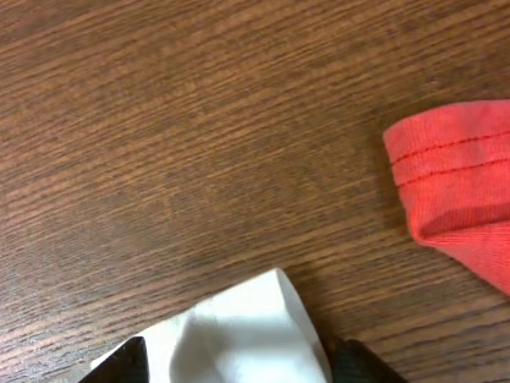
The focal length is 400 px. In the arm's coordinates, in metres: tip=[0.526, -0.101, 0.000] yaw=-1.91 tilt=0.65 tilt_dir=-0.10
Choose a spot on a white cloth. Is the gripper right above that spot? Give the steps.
White cloth: at (236, 355)
Spot straight below the gripper: (256, 351)
Error right in the image ~ -0.005 m
Error up in the image ~ -0.001 m
Image right, in the arm's axes = (cos(yaw), sin(yaw)) = (cos(-1.91), sin(-1.91)) = (-0.333, -0.943)
Image up, in the arm's axes = (-sin(yaw), cos(yaw)) = (0.943, -0.333)
Move = error right * image right + error up * image up = -0.005 * (-0.333, -0.943) + (-0.001) * (0.943, -0.333) = (0.001, 0.005) m
New position = tip + move = (0.526, -0.101) + (0.001, 0.005) = (0.527, -0.096) m
Distance to move = sqrt(0.001**2 + 0.005**2) = 0.005 m
Lined up (within 0.02 m)? 0.005 < 0.02, so yes
